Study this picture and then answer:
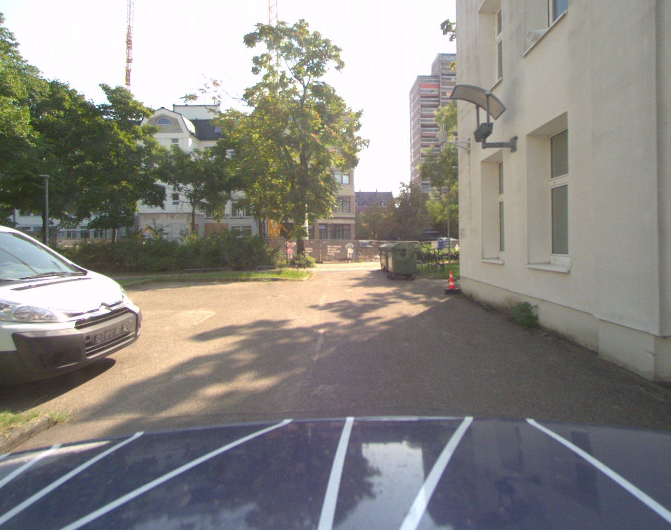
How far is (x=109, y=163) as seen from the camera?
21.2 m

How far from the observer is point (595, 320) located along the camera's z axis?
4.04 meters

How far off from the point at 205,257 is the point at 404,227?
148 feet

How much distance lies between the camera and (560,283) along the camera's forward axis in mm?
5470

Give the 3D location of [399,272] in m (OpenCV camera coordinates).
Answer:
(2.45, 0.25, 12.96)

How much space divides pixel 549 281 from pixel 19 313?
7.14 m

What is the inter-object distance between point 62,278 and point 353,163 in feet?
61.4

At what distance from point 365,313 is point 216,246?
46.1 feet

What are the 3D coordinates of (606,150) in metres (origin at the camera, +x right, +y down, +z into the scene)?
(3.12, -1.31, 3.79)

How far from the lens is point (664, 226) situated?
316 centimetres

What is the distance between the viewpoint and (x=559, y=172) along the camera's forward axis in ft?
18.7

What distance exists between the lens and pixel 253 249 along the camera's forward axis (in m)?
19.8

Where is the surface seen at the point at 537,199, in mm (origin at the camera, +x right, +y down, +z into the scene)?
(3466, -1115, 5746)

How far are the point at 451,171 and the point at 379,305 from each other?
14848 mm

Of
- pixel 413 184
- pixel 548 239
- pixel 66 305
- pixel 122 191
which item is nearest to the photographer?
pixel 66 305

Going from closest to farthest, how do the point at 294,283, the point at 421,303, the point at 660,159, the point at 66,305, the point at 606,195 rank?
the point at 660,159 → the point at 606,195 → the point at 66,305 → the point at 421,303 → the point at 294,283

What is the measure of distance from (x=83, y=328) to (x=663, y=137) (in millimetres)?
6305

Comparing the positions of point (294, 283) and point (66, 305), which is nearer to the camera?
point (66, 305)

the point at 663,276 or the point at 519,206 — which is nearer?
the point at 663,276

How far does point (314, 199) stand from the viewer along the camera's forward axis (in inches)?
787

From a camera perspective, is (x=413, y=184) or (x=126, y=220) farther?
(x=413, y=184)

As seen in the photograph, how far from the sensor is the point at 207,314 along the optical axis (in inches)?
329

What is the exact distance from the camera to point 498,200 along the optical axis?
7671mm
